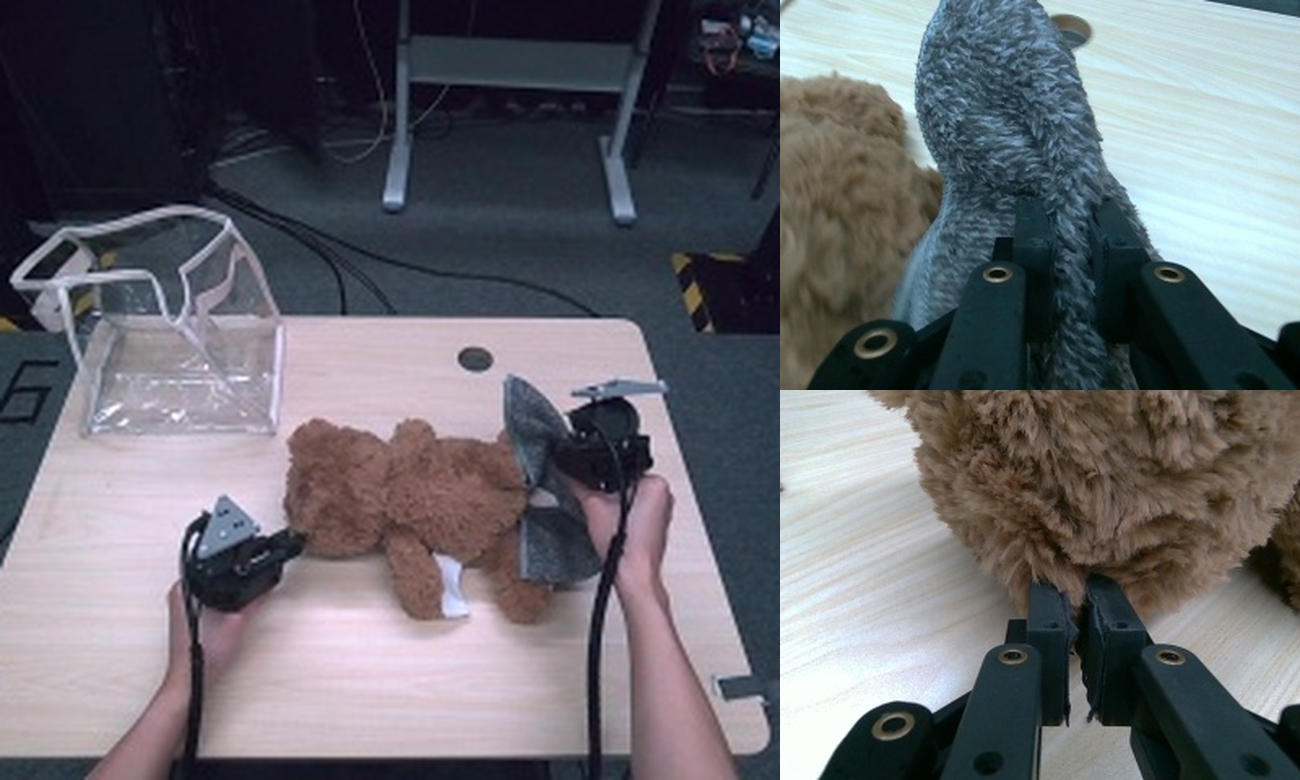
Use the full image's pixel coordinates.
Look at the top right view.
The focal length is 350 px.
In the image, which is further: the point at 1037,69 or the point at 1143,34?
the point at 1143,34

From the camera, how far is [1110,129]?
264 mm

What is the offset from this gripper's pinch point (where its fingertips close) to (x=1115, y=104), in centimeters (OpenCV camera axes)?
(5.2, -7.6, 16.3)

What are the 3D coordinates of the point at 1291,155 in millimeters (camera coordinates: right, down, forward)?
(178, -28, 252)

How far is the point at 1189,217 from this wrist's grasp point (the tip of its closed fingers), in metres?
0.15

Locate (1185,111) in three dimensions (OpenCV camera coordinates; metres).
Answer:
(0.111, -0.064, 0.272)

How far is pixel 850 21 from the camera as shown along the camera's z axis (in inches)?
12.84

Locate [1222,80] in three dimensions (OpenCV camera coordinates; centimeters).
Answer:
(14.8, -9.3, 28.7)

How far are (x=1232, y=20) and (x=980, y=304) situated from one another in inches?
14.43

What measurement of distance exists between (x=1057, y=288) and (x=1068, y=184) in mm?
27

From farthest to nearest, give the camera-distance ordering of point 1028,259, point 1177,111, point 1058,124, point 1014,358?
point 1177,111
point 1058,124
point 1028,259
point 1014,358

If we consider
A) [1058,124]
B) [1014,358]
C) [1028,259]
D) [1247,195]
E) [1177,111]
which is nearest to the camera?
[1014,358]

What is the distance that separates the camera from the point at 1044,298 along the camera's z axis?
0.259 ft

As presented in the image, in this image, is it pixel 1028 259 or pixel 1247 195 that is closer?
pixel 1028 259

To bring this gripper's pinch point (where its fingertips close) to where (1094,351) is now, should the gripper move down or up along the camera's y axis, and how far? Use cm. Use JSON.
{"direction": "down", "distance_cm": 3.0}

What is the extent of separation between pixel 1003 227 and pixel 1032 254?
30mm

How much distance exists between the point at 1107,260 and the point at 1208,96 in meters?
0.25

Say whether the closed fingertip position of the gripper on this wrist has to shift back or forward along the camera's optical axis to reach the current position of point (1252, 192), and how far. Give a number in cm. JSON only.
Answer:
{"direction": "forward", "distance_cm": 12.5}

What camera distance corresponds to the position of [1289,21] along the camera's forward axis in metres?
0.32

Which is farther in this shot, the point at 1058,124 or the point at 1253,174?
the point at 1253,174

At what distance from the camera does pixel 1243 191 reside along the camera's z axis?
9.39 inches

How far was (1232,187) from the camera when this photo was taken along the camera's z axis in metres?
0.24

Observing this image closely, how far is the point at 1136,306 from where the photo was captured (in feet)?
0.24

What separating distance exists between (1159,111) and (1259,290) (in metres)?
0.14

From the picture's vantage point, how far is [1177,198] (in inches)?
9.28

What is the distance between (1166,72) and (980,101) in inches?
8.96

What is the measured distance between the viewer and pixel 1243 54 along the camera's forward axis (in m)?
0.30
